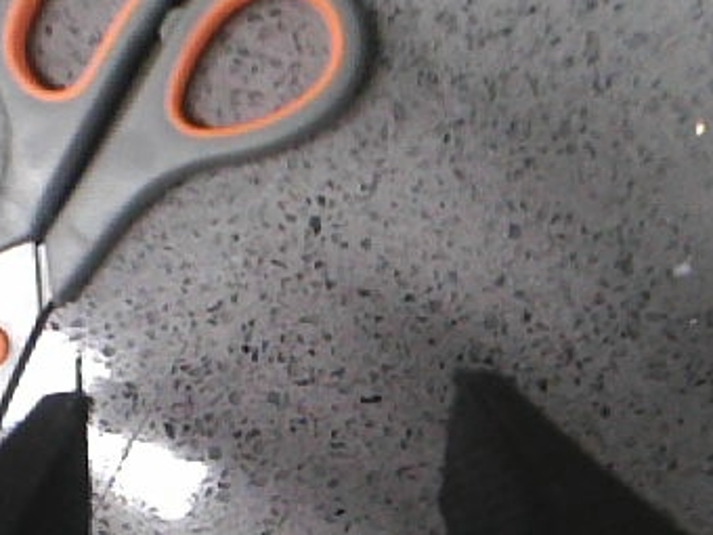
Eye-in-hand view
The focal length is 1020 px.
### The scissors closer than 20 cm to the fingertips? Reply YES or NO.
YES

